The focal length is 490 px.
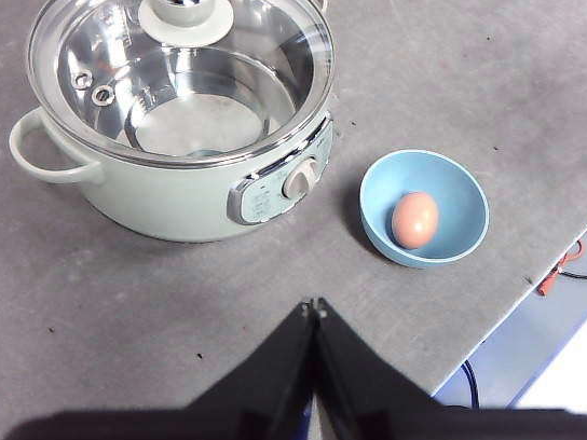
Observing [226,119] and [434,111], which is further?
[434,111]

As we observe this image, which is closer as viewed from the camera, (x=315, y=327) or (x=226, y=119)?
(x=315, y=327)

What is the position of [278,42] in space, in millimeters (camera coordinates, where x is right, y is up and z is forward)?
(-14, 167, 460)

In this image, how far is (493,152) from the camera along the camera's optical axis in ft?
1.76

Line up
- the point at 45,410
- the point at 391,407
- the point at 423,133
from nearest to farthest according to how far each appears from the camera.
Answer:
the point at 391,407 → the point at 45,410 → the point at 423,133

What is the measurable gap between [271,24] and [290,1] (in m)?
0.03

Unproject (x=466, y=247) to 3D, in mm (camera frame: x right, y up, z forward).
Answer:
(151, -24, 421)

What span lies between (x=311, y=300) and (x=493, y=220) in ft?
0.68

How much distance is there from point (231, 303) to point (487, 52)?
0.45 m

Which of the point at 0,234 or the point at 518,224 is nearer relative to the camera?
the point at 0,234

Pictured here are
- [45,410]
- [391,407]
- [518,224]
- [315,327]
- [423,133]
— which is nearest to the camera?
[391,407]

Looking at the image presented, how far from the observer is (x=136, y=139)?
19.08 inches

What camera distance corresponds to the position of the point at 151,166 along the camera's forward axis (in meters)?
0.34

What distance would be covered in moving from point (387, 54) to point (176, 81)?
264mm

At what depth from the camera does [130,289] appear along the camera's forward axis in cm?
43.8

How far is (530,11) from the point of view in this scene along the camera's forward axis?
0.66 m

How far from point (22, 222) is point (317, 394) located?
430 millimetres

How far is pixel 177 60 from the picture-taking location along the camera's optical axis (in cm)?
48.7

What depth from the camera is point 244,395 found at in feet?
0.27

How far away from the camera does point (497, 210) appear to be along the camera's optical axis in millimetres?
501

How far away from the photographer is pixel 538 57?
61.7 centimetres

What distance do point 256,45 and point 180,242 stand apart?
0.20 m

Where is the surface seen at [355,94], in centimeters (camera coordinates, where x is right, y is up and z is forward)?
(7.2, 14.6, 56.5)
